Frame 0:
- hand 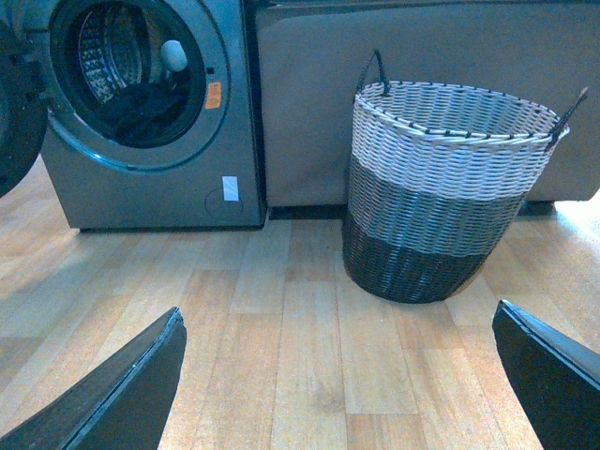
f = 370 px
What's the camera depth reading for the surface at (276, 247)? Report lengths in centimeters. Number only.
109.4
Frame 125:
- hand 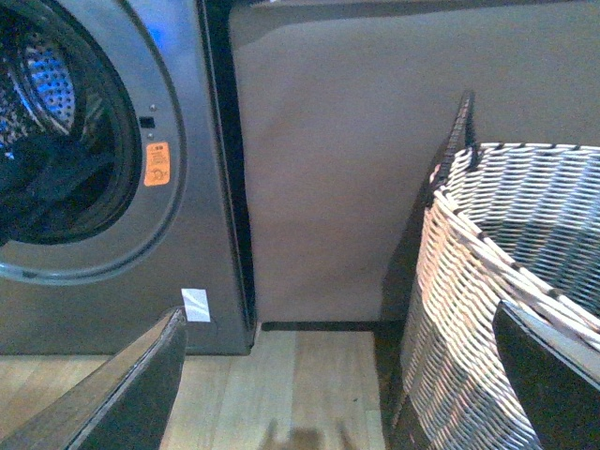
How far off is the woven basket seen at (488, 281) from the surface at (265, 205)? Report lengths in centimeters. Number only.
30.1
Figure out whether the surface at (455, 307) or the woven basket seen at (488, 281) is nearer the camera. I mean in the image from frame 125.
woven basket seen at (488, 281)
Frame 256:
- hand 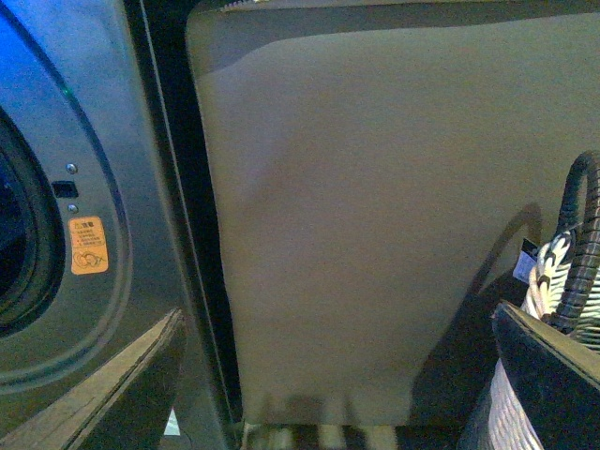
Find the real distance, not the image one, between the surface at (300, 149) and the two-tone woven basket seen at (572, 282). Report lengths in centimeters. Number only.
20.6
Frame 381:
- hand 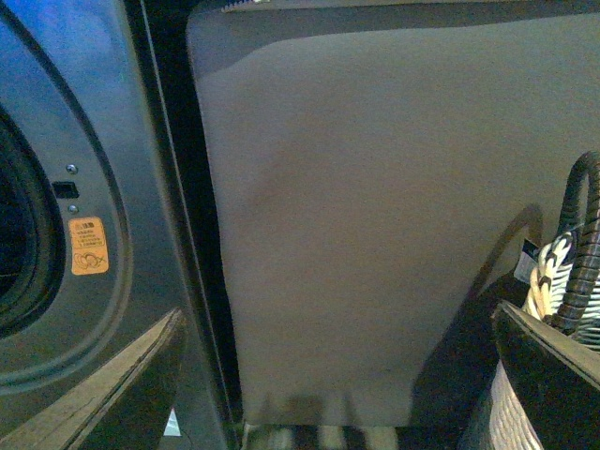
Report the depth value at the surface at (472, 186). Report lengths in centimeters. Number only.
32.0
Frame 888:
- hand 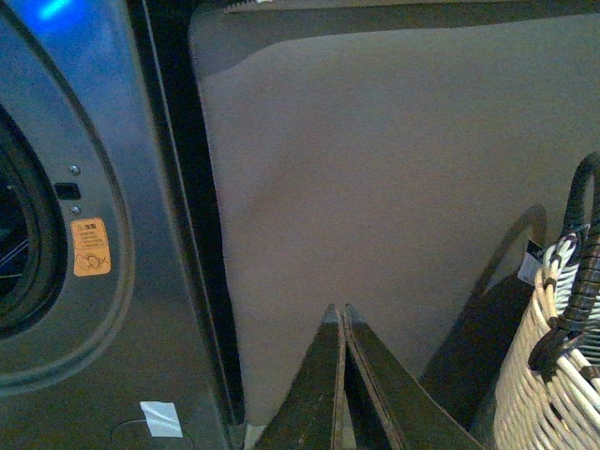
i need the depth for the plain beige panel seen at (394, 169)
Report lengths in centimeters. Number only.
31.2
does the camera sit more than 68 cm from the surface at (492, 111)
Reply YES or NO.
NO
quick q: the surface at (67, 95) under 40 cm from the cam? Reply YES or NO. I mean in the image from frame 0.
NO
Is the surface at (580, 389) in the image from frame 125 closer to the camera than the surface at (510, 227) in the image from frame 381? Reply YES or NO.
YES
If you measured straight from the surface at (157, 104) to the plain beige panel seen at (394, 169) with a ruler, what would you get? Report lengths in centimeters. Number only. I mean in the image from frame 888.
19.5
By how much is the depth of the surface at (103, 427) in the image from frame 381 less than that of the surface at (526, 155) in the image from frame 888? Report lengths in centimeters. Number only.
23.3
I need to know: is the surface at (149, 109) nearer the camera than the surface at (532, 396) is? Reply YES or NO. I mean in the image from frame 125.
NO
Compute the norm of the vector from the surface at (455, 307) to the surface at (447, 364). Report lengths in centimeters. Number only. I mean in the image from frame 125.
6.8
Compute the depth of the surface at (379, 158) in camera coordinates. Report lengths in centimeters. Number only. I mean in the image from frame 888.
30.8
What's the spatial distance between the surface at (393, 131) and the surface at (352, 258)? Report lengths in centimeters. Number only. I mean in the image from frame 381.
12.8
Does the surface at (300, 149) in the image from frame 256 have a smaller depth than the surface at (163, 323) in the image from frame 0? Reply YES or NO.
NO
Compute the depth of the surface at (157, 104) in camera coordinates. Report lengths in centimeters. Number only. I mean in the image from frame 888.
28.3
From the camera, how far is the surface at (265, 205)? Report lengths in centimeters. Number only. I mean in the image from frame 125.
50.3
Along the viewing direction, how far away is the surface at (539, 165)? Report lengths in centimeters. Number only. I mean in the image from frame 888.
30.8
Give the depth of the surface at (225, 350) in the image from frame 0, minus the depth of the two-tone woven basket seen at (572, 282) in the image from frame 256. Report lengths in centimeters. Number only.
58.4
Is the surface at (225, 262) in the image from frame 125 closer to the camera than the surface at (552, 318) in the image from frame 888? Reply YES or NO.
NO
